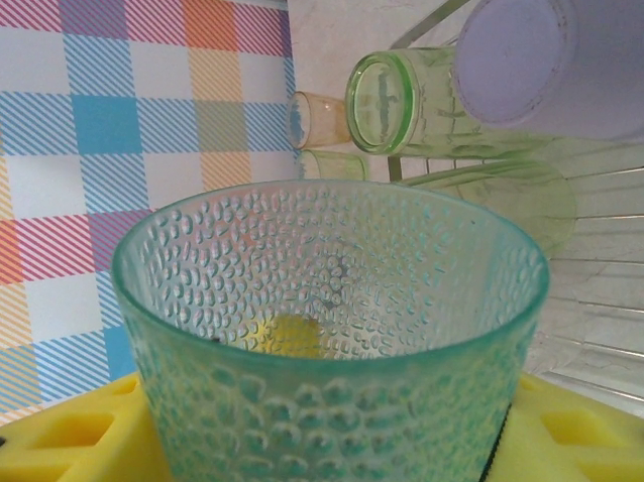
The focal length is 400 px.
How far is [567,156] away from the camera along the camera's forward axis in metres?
0.305

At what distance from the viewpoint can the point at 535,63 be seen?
0.530ft

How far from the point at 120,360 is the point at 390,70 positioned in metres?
0.576

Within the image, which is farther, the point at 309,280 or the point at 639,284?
the point at 639,284

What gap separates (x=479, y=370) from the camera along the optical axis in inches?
1.94

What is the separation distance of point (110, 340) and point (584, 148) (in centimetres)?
63.0

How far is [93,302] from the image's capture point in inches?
22.71

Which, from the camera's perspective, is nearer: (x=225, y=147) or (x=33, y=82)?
(x=33, y=82)

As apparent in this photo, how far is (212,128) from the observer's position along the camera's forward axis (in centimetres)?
66.7

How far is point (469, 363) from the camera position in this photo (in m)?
0.048

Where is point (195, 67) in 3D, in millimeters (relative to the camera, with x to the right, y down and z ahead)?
(-210, -289, 654)

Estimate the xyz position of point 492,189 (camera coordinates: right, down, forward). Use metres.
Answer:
(0.112, -0.034, 0.261)

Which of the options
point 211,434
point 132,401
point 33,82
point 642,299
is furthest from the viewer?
point 33,82

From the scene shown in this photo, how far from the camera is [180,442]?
0.065m

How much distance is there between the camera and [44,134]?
550mm

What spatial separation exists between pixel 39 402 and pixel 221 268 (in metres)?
0.616

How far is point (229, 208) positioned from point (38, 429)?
6.0 centimetres

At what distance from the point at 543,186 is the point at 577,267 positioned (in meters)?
0.073

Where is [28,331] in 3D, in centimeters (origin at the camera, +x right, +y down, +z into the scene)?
(-40.6, 12.5, 53.9)

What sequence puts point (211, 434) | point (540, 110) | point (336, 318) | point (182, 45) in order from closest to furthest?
point (211, 434) → point (336, 318) → point (540, 110) → point (182, 45)

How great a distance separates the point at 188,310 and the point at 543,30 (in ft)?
0.551

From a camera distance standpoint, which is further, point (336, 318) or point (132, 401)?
point (336, 318)

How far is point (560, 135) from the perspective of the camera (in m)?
0.192
